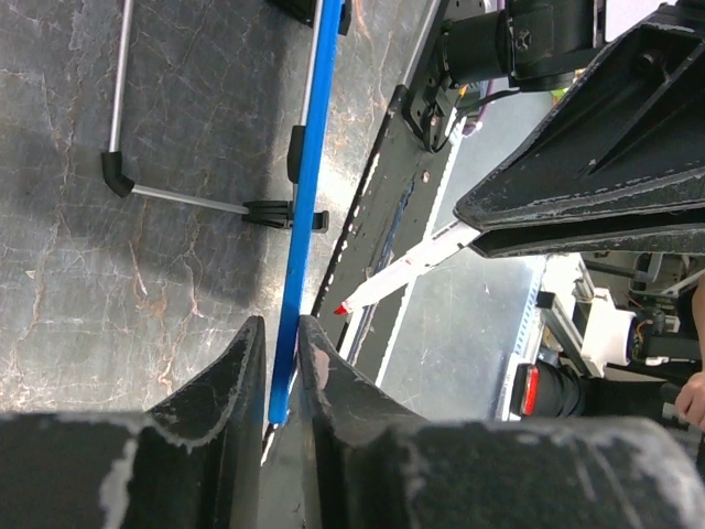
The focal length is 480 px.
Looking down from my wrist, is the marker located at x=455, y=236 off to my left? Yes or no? no
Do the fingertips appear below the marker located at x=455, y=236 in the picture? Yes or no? yes
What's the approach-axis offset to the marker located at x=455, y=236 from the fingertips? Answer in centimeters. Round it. 3
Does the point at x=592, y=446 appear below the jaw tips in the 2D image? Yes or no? yes
